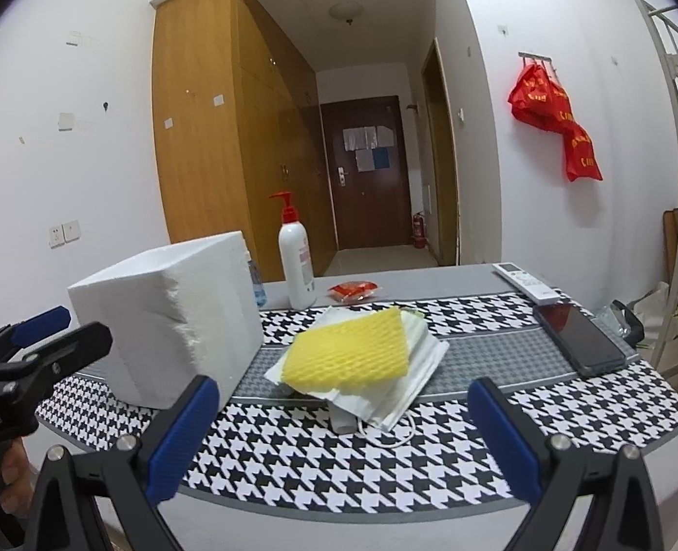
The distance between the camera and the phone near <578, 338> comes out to 27.5 centimetres.
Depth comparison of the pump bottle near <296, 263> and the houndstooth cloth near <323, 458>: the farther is the pump bottle.
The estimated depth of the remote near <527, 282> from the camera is 44.1 centimetres.
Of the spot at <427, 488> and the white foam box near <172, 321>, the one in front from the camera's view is the spot at <427, 488>.
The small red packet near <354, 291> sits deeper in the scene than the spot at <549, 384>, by 26.3 centimetres.
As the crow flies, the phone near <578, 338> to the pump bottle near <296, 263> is 43.3 centimetres.
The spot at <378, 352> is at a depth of 24.6 centimetres.
